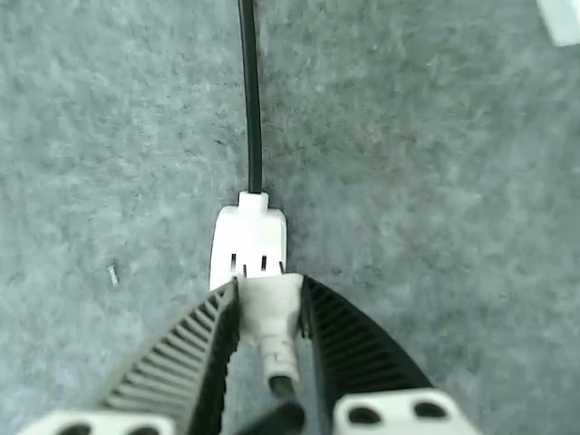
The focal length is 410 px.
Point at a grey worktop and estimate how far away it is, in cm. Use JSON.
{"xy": [435, 181], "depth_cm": 17.9}
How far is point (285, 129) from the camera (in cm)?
17.0
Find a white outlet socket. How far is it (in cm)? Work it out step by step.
Pixel: (250, 231)
Opposite edges: (213, 240), (285, 243)
Span in pixels = √((285 − 213)² + (243 − 240)²) = 72 px
Actual span ≈ 2.9 cm
Distance = focal length × actual span ÷ span in pixels = 410 × 2.9 ÷ 72 = 16.5 cm
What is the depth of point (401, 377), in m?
0.078
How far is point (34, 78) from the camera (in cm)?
16.0
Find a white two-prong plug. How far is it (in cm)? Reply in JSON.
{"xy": [269, 313], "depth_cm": 12.3}
